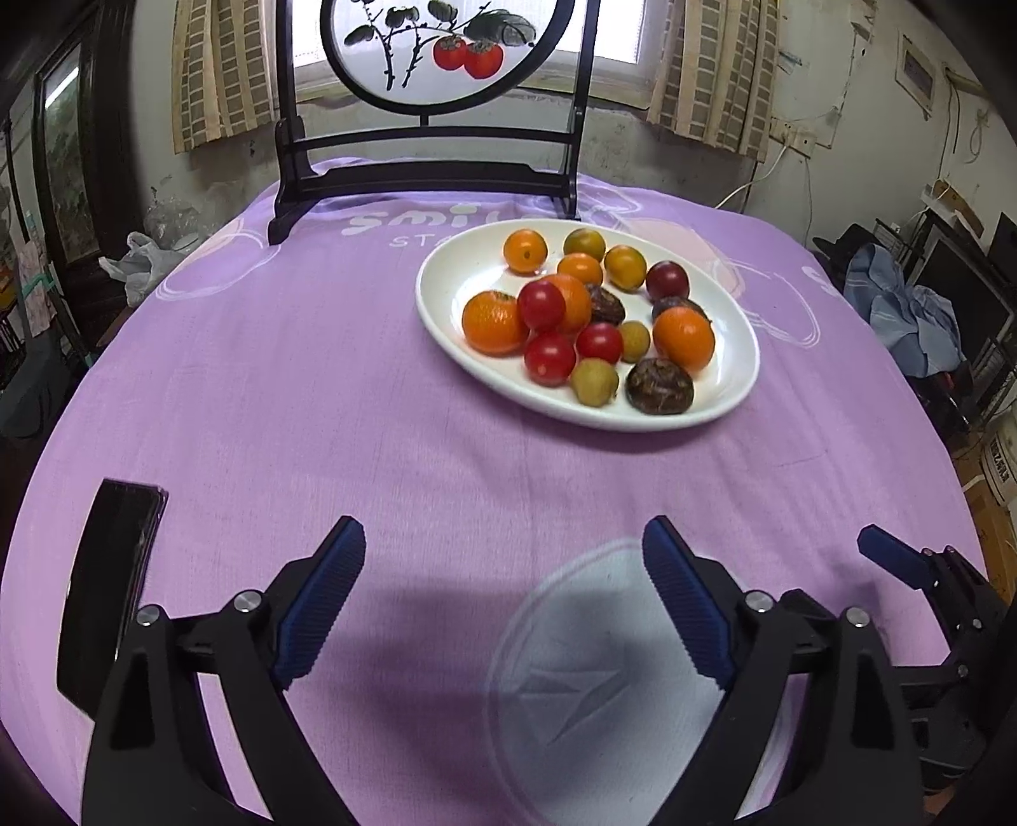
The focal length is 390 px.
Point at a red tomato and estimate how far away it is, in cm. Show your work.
Location: (548, 356)
Opposite edges: (550, 332), (550, 386)
Size in pixels = 386 - 332 = 54 px
True size ≈ 3.1 cm
Distance from the camera = focal length × true size / size in pixels = 390 × 3.1 / 54 = 22.4 cm
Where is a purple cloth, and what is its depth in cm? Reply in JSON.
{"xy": [280, 385], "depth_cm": 22.7}
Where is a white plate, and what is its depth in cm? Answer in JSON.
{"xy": [468, 265], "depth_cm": 30.4}
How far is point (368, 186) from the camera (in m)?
0.398
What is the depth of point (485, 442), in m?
0.213
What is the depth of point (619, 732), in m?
0.121
